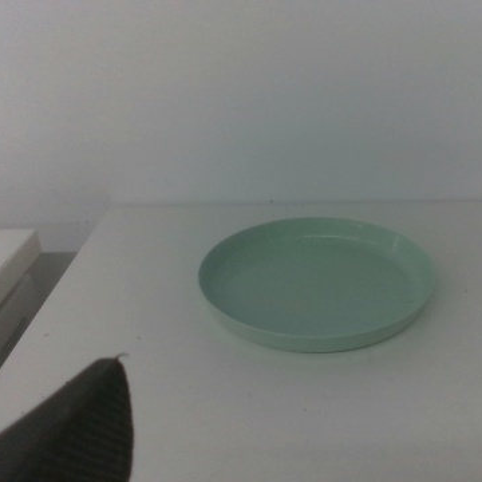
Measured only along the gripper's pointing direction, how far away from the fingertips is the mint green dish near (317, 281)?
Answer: It's 338mm.
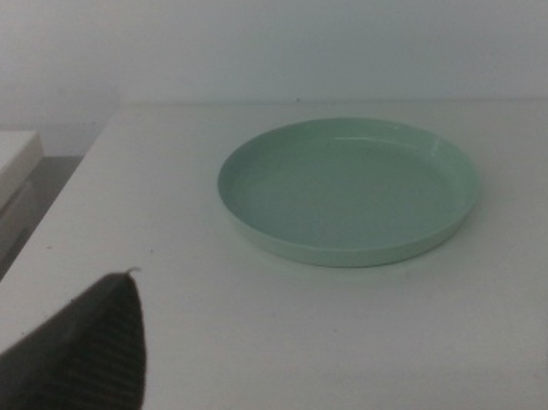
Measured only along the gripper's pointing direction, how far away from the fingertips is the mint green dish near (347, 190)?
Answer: It's 336mm.
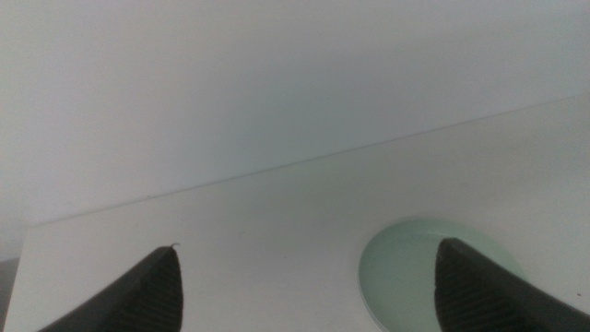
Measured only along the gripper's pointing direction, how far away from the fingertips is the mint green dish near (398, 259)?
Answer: It's 334mm.
